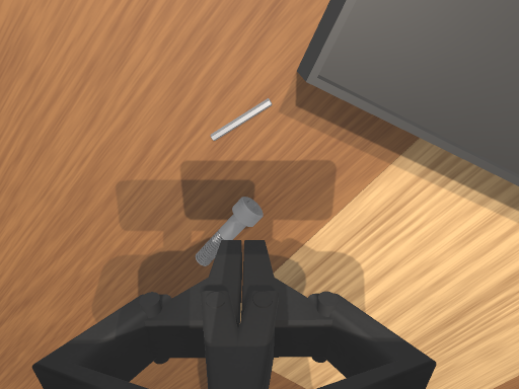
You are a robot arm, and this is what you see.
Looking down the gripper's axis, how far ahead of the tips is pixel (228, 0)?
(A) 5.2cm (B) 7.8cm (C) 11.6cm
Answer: B
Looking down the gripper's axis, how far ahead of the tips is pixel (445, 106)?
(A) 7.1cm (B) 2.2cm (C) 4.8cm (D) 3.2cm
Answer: A
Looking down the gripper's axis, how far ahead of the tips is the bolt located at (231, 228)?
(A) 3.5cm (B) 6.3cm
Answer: B
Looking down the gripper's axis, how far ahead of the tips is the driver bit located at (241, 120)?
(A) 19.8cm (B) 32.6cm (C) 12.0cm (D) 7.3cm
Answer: D
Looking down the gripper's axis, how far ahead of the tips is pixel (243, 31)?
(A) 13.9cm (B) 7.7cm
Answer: B
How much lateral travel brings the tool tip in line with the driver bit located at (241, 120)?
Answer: 0.2cm to the left
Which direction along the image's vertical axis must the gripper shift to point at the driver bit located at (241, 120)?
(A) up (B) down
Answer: A
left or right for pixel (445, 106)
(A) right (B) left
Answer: A
